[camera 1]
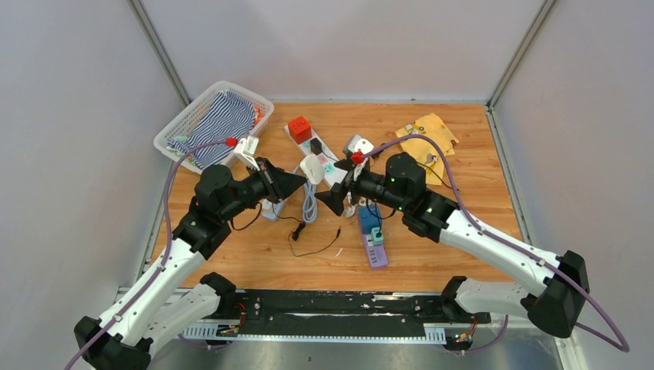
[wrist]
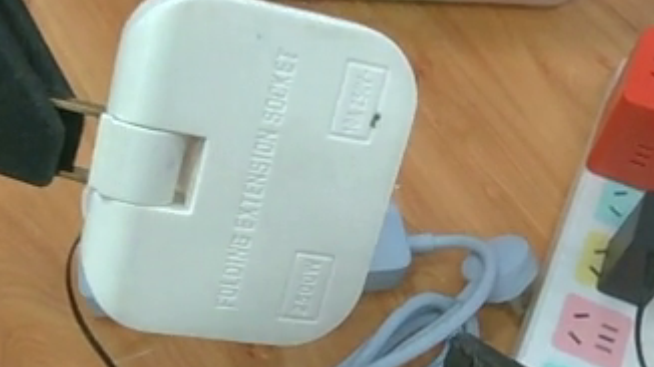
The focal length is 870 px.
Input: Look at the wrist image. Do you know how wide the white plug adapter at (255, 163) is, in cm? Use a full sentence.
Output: The white plug adapter at (255, 163) has a width of 5.5 centimetres.
